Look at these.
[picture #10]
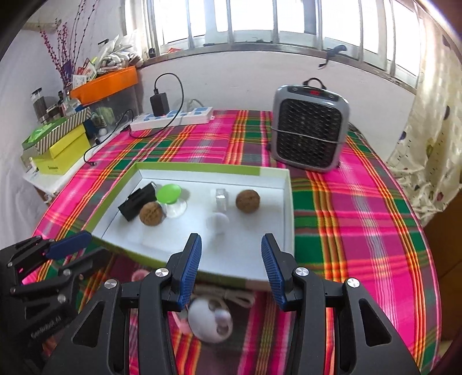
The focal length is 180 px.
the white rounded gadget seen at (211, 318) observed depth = 11.5 centimeters.
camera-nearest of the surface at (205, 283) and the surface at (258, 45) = The surface at (205, 283).
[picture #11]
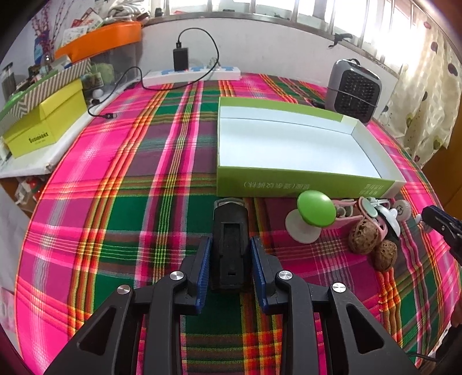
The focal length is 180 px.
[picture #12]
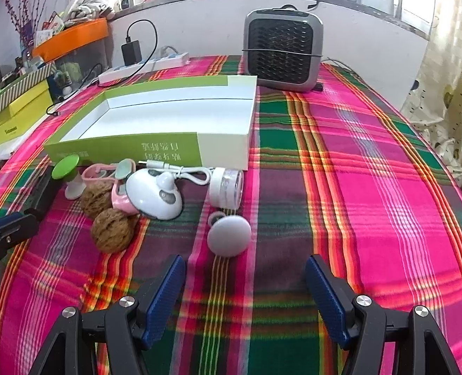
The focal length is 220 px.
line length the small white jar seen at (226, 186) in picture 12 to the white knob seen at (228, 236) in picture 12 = 3.4 centimeters.
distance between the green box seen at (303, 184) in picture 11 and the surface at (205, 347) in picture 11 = 14.5 centimeters.
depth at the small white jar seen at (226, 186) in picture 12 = 13.5 centimeters.
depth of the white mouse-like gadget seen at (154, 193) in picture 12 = 13.3 centimeters.
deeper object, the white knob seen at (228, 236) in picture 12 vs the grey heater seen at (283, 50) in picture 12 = The grey heater.
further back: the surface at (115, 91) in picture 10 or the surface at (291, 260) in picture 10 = The surface at (115, 91) in picture 10.
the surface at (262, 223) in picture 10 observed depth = 20.6 centimeters.
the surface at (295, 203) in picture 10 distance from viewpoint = 22.6 centimeters.
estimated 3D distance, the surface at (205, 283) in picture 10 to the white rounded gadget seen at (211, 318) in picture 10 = 4.0 centimeters.
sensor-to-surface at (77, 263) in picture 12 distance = 12.0 centimeters.
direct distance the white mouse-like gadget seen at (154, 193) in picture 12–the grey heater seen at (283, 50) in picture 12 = 26.2 centimeters.
